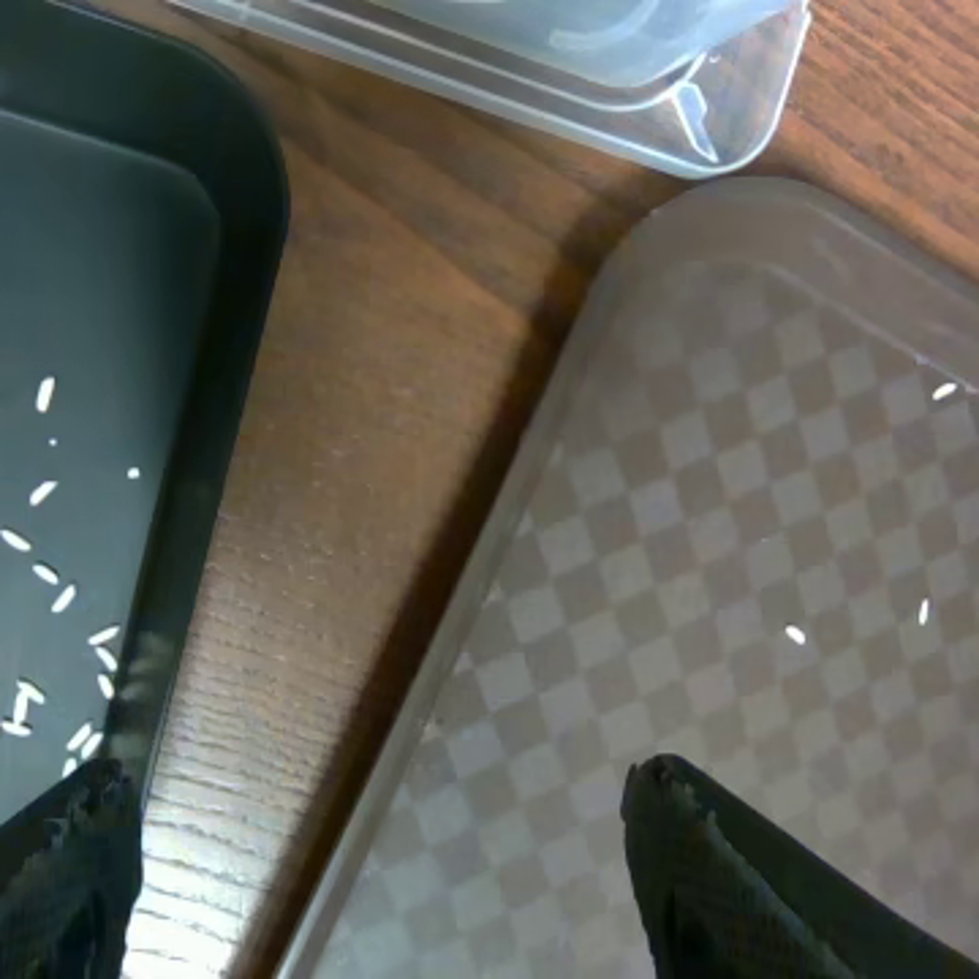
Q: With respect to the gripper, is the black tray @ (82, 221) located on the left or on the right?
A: left
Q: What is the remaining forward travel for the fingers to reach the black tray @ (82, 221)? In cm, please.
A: 11.4 cm
